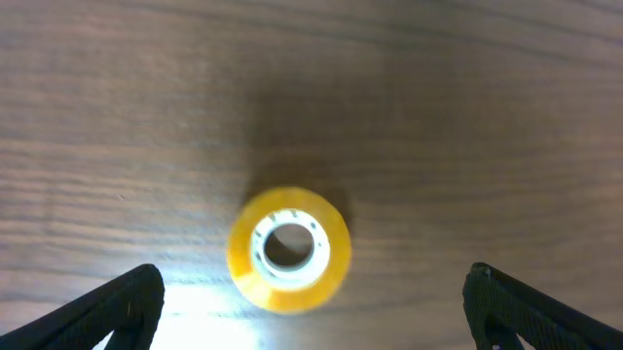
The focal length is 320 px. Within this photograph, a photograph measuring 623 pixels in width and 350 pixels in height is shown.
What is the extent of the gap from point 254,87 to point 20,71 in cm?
11.0

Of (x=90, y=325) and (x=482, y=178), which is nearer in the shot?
(x=90, y=325)

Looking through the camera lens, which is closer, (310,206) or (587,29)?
(310,206)

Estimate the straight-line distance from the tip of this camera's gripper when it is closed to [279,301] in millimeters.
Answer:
52

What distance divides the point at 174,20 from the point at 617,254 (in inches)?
10.58

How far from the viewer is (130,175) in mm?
153

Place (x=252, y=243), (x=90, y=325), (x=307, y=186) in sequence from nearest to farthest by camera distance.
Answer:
1. (x=90, y=325)
2. (x=252, y=243)
3. (x=307, y=186)

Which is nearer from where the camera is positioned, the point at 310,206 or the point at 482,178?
the point at 310,206

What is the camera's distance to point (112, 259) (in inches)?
5.98

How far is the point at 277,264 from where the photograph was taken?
159 mm

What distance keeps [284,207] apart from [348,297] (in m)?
0.062

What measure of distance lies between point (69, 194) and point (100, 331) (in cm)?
10.6

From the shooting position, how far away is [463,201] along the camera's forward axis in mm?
168

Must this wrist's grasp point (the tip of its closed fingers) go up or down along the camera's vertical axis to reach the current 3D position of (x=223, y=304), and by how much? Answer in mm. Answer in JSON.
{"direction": "down", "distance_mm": 31}

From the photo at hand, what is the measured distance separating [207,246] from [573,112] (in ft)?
0.689

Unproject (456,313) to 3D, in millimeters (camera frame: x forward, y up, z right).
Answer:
(167, -75, 79)

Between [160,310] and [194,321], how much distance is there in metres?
0.066

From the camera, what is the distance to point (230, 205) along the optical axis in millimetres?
157

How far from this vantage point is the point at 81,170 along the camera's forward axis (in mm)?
151

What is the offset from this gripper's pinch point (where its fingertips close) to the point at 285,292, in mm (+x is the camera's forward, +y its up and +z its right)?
(45, -18, -10)

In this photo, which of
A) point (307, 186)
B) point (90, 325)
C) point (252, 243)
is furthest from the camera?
point (307, 186)

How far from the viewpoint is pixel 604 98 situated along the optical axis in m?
0.175

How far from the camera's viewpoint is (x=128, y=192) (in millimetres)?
153

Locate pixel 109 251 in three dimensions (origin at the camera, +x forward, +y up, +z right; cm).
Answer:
(15.2, -3.8, -9.7)

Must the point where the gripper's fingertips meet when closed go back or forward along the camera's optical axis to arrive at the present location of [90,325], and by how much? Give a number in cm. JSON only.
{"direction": "back", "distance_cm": 2.5}

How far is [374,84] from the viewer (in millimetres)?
164

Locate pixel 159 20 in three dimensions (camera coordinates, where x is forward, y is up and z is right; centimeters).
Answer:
(15.5, 7.6, -7.4)
